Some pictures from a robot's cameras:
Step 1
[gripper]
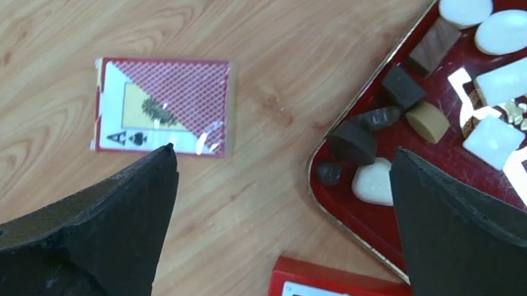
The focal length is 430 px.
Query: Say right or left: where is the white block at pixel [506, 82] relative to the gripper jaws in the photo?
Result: Right
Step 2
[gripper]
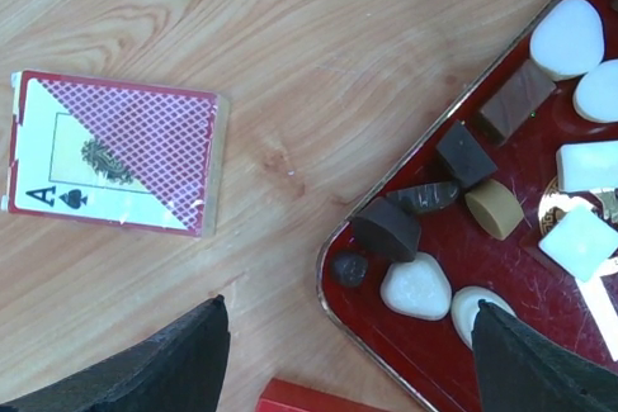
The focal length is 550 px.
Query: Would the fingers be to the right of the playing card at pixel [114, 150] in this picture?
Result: Yes
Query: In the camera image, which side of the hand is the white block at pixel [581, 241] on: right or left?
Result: Right
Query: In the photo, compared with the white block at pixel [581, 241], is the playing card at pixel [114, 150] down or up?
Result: Up
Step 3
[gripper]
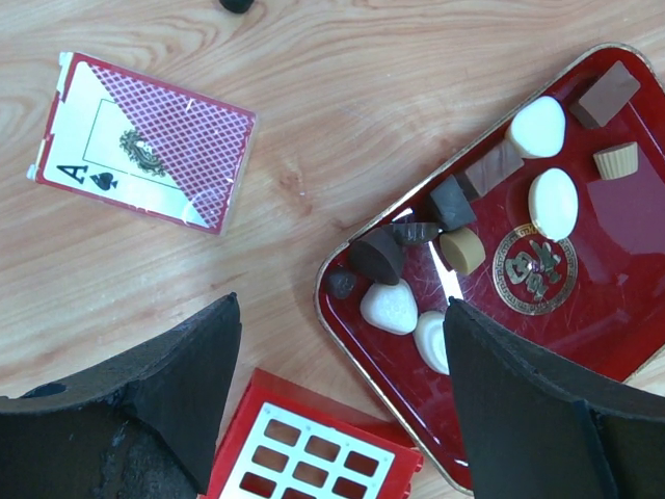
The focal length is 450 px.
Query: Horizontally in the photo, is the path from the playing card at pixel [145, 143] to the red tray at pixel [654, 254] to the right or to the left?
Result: Right
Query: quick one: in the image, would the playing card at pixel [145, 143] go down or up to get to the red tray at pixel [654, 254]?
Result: Down
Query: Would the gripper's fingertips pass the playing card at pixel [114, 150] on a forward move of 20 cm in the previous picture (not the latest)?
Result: Yes
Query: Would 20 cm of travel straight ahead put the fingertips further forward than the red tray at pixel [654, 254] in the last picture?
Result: Yes
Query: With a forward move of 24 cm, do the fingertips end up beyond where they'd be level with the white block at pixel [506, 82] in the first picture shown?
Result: Yes
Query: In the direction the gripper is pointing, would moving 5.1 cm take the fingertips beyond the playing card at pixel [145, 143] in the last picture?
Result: No
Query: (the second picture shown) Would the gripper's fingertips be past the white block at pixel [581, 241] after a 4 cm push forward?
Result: No
